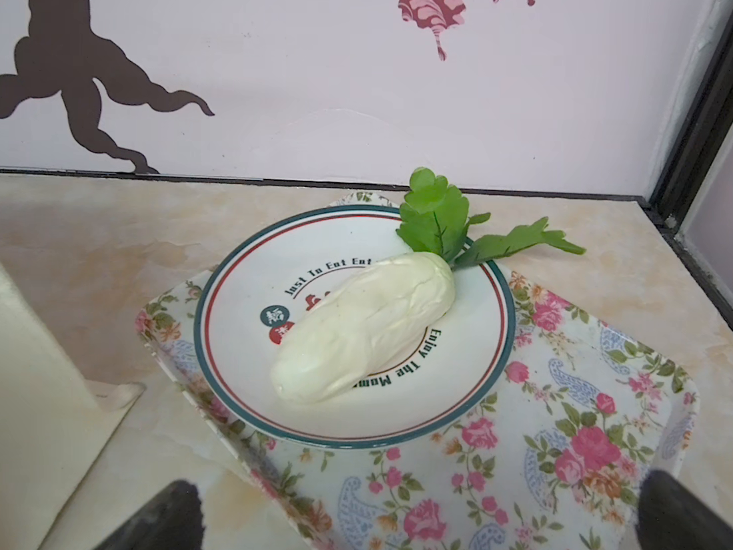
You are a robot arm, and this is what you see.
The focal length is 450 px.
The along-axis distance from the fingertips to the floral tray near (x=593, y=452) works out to 118 millimeters.
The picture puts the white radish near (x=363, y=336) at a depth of 246 millimeters.
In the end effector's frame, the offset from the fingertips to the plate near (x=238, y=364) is 107 millimeters to the left, 85 millimeters down and 142 millimeters forward.
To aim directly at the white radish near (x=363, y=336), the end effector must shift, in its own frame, down.
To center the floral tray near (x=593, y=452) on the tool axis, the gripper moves 97 millimeters to the right and 122 millimeters down.
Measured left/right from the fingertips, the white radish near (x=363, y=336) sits 33 millimeters to the left.
